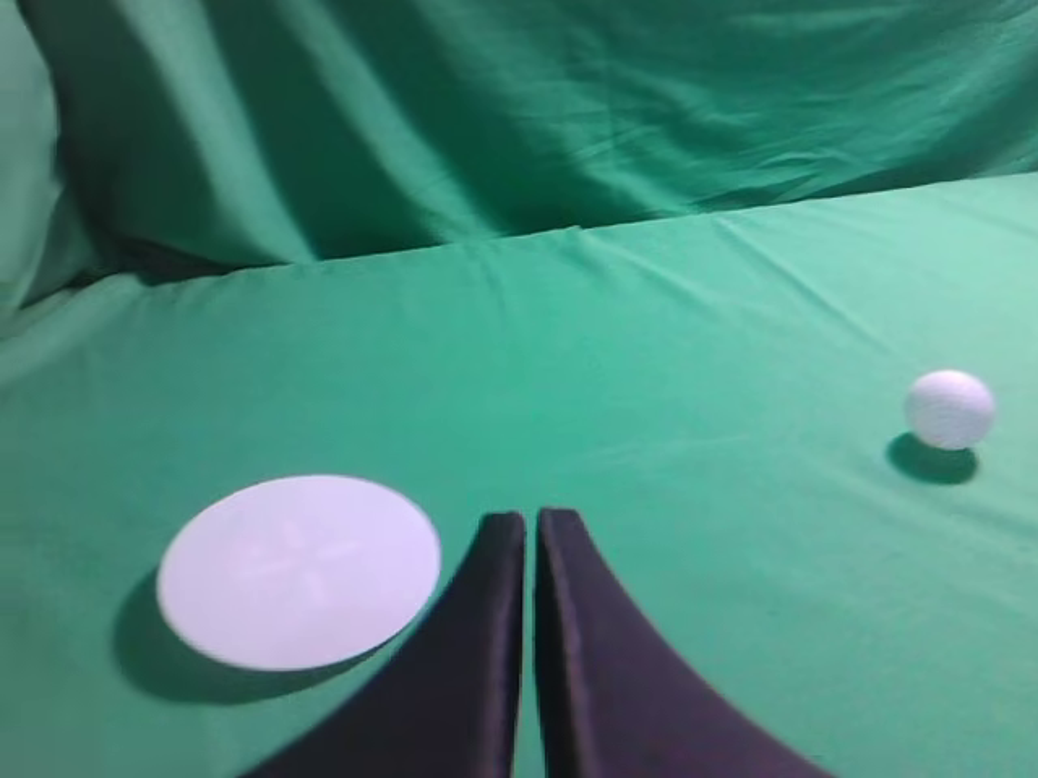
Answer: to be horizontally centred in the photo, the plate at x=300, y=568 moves right.
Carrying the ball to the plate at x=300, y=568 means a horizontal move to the left in the frame.
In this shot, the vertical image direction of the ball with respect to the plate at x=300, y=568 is up.
